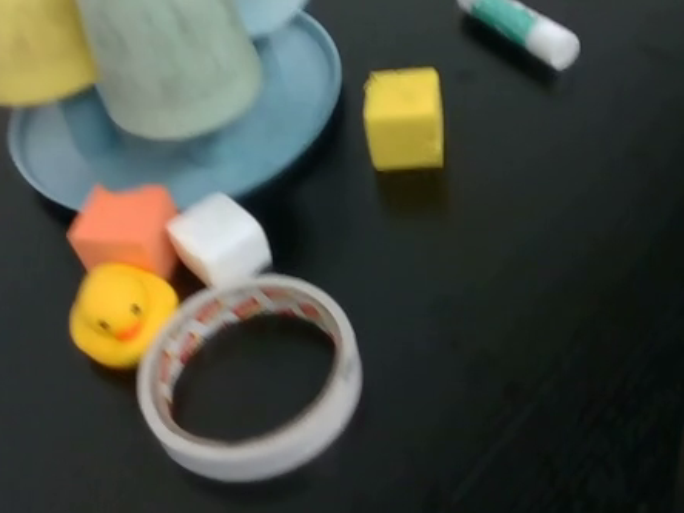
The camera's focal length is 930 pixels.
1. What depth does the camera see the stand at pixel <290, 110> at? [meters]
0.530 m
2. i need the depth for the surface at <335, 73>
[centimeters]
53.8 cm
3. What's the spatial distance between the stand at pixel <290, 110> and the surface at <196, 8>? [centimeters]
12.2 cm
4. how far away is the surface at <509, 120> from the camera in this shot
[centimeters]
50.3 cm
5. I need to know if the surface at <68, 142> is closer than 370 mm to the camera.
no
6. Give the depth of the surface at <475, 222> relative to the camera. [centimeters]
45.5 cm
